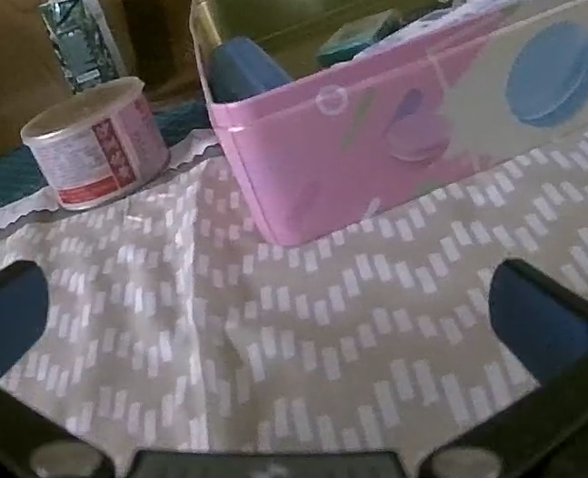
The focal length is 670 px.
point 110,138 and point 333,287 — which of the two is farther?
point 110,138

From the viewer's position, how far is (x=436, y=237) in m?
0.256

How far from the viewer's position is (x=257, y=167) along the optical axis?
0.858 feet

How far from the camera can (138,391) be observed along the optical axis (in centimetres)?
23.1

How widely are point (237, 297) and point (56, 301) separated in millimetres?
97

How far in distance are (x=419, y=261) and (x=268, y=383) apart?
74 mm

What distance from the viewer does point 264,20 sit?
51.0 centimetres

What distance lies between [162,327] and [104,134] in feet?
0.488

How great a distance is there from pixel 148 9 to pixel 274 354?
17.30 inches

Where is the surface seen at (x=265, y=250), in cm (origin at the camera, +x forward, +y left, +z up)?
(28.4, 1.2, -0.5)

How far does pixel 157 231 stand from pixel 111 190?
6.4 cm

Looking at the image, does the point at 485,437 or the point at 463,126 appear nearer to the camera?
the point at 485,437

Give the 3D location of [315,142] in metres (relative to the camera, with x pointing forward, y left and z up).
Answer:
(0.259, -0.008, 0.037)

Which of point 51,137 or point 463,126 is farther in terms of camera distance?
point 51,137

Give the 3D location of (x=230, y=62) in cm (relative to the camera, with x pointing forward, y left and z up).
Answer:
(32.0, 3.1, 8.6)

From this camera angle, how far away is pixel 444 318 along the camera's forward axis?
218 millimetres

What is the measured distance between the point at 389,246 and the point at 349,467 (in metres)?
0.204

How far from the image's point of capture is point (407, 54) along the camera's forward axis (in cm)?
24.5

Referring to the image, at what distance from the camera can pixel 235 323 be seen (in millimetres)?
244

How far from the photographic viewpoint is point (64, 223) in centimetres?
37.2

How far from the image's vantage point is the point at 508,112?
0.268m

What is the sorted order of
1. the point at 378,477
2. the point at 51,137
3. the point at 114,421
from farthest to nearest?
the point at 51,137 > the point at 114,421 > the point at 378,477

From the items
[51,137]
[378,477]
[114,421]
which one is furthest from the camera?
[51,137]
